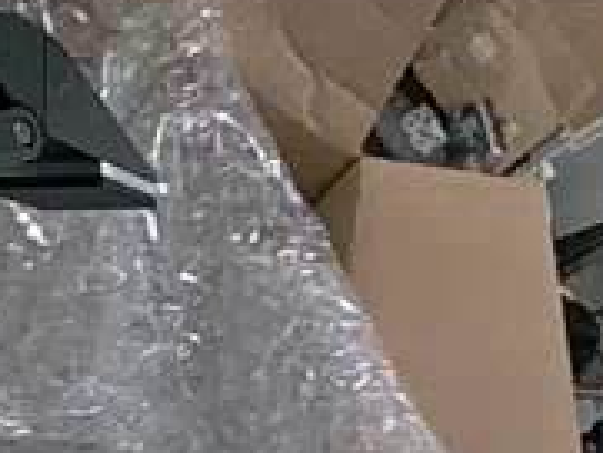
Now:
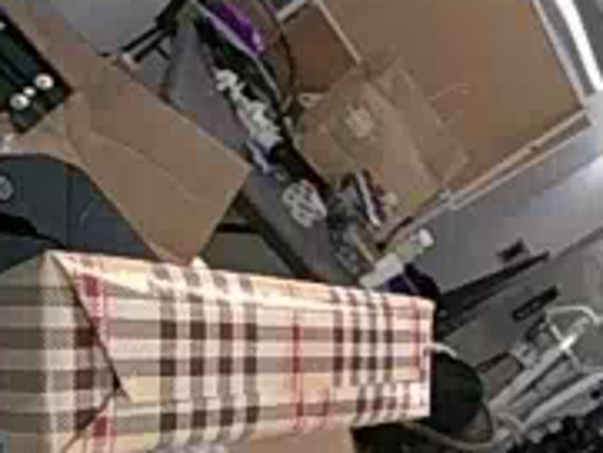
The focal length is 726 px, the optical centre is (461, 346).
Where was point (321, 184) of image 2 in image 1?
[441, 113]
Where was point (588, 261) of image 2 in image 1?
out of view
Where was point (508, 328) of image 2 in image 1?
out of view
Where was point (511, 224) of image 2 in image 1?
out of view
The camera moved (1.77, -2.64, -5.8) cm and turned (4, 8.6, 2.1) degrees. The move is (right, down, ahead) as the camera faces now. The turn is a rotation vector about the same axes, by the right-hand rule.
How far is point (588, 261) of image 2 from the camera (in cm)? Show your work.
Same point in image 1: out of view, so can't triangulate
Estimated depth ≈ 494.4 cm
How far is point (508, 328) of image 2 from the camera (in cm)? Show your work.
Same point in image 1: out of view, so can't triangulate
Estimated depth ≈ 500.0 cm
